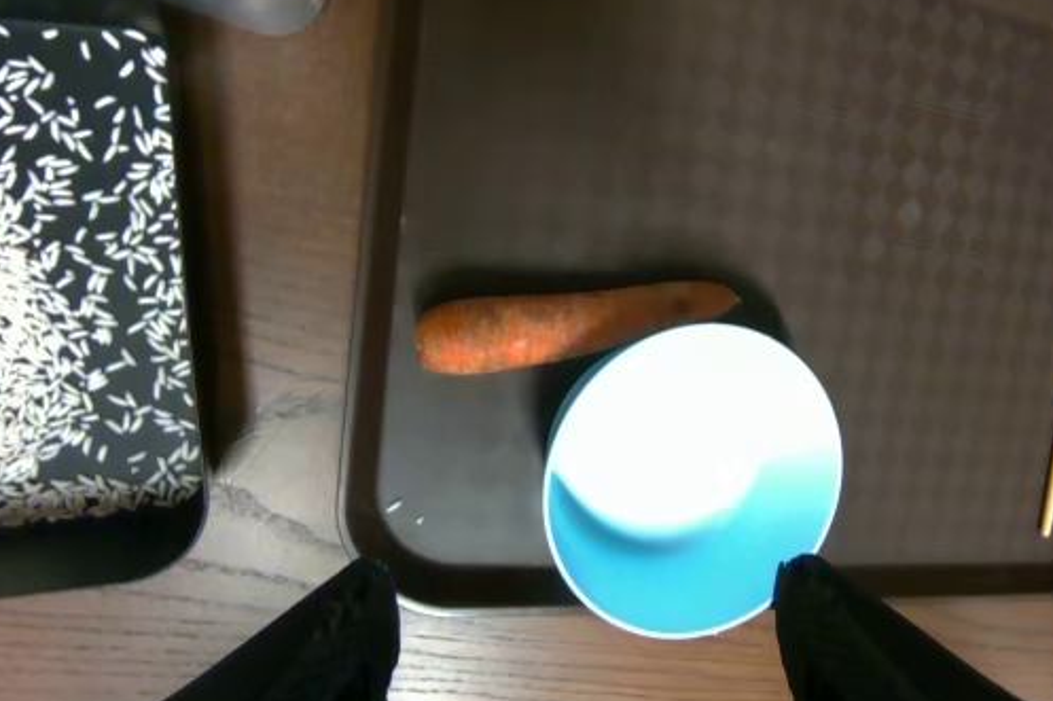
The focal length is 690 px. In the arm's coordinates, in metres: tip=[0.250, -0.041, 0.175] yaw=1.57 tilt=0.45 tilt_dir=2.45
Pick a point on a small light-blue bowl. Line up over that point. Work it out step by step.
Small light-blue bowl: at (691, 475)
Spot straight below the gripper: (443, 381)
Error right in the picture ≈ 0.108 m
Error up in the picture ≈ -0.046 m
Picture right, in the arm's axes = (cos(yaw), sin(yaw)) = (cos(1.57), sin(1.57)) = (0.001, 1.000)
Picture up, in the arm's axes = (-sin(yaw), cos(yaw)) = (-1.000, 0.001)
Move = error right * picture right + error up * picture up = 0.108 * (0.001, 1.000) + (-0.046) * (-1.000, 0.001) = (0.046, 0.108) m
New position = tip + move = (0.250, -0.041) + (0.046, 0.108) = (0.296, 0.067) m
Length of the move = sqrt(0.046^2 + 0.108^2) = 0.117 m
Lined up before the move (within 0.02 m)? 0.117 >= 0.02, so no
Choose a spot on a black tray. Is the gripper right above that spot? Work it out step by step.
Black tray: at (810, 134)
Spot straight below the gripper: (443, 381)
Error right in the picture ≈ 0.159 m
Error up in the picture ≈ 0.104 m
Picture right, in the arm's axes = (cos(yaw), sin(yaw)) = (cos(1.57), sin(1.57)) = (0.001, 1.000)
Picture up, in the arm's axes = (-sin(yaw), cos(yaw)) = (-1.000, 0.001)
Move = error right * picture right + error up * picture up = 0.159 * (0.001, 1.000) + 0.104 * (-1.000, 0.001) = (-0.104, 0.159) m
New position = tip + move = (0.250, -0.041) + (-0.104, 0.159) = (0.146, 0.118) m
Length of the move = sqrt((-0.104)^2 + 0.159^2) = 0.190 m
Lined up (within 0.02 m)? 0.190 >= 0.02, so no
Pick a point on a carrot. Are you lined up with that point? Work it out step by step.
Carrot: at (484, 335)
Spot straight below the gripper: (443, 381)
Error right in the picture ≈ 0.012 m
Error up in the picture ≈ 0.020 m
Picture right, in the arm's axes = (cos(yaw), sin(yaw)) = (cos(1.57), sin(1.57)) = (0.001, 1.000)
Picture up, in the arm's axes = (-sin(yaw), cos(yaw)) = (-1.000, 0.001)
Move = error right * picture right + error up * picture up = 0.012 * (0.001, 1.000) + 0.020 * (-1.000, 0.001) = (-0.020, 0.012) m
New position = tip + move = (0.250, -0.041) + (-0.020, 0.012) = (0.230, -0.029) m
Length of the move = sqrt((-0.020)^2 + 0.012^2) = 0.023 m
Lined up (within 0.02 m)? 0.023 >= 0.02, so no
